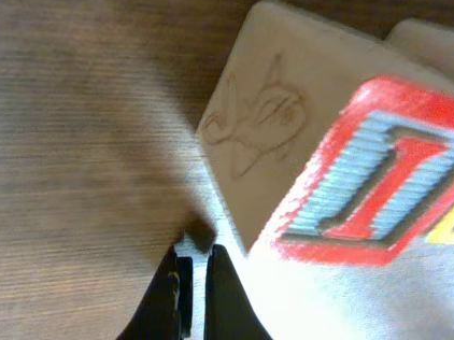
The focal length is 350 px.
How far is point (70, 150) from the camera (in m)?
0.070
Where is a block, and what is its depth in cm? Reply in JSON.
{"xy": [337, 125], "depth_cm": 4.0}
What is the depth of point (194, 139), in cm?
7.5
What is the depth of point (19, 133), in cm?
6.6
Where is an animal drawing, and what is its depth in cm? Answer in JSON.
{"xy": [260, 124], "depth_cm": 5.3}
